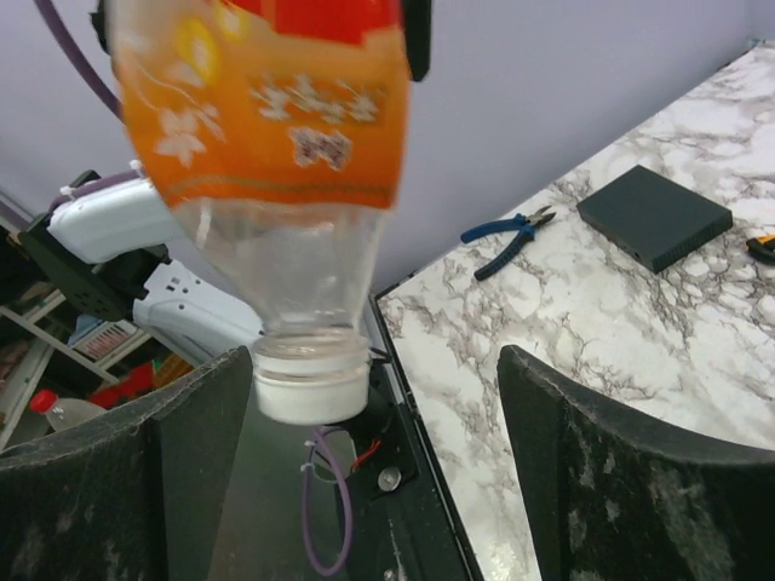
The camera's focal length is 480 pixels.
the orange label @ 257,99 horizontal side vs hand: Left.
